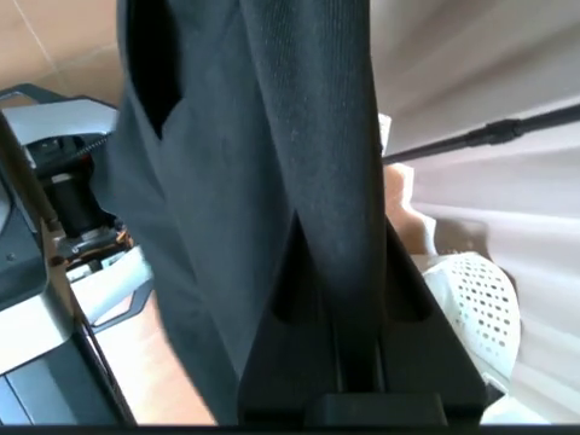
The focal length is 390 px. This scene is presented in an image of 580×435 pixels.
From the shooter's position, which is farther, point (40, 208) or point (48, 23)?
point (48, 23)

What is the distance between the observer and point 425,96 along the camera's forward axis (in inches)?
40.28

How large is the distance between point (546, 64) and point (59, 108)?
1.02 meters

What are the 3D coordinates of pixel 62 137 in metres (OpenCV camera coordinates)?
(-0.533, -0.189, 0.943)

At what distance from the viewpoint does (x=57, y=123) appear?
3.055 ft

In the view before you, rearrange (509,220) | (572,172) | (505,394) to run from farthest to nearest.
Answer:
1. (505,394)
2. (509,220)
3. (572,172)

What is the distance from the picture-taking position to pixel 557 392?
3.345ft

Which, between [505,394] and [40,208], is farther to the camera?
[505,394]

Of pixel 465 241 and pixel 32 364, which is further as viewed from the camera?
pixel 465 241

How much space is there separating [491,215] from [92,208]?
100.5 centimetres

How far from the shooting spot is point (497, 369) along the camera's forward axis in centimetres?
113.4

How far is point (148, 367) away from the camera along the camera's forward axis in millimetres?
1203

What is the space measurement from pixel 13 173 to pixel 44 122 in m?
0.61

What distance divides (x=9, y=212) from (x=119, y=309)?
2.502ft

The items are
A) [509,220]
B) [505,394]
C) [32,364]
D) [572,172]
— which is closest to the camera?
[32,364]

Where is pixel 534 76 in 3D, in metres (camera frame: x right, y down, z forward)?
(0.452, -0.260, 0.701)

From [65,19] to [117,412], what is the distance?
1102 millimetres

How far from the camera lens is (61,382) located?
367mm

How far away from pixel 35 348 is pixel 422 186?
1120 millimetres

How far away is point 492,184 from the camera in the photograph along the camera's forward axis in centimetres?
92.8

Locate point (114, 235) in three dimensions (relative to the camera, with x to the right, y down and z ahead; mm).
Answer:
(-452, 45, 1036)

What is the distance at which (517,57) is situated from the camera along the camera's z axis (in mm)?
714

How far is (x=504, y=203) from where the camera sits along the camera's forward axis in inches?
35.79
